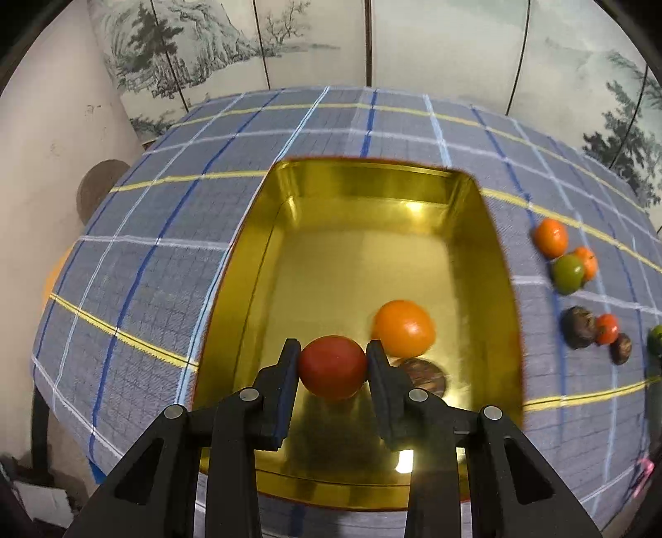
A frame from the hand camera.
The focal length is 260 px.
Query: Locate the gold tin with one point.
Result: (502, 265)
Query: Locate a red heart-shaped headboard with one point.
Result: no red heart-shaped headboard visible
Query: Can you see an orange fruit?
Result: yes
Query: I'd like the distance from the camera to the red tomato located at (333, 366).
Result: 4.0 inches
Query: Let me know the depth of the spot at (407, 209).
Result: 8.9 inches
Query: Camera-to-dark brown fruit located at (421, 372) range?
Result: 5.2 inches
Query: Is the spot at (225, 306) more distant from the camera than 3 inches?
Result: yes
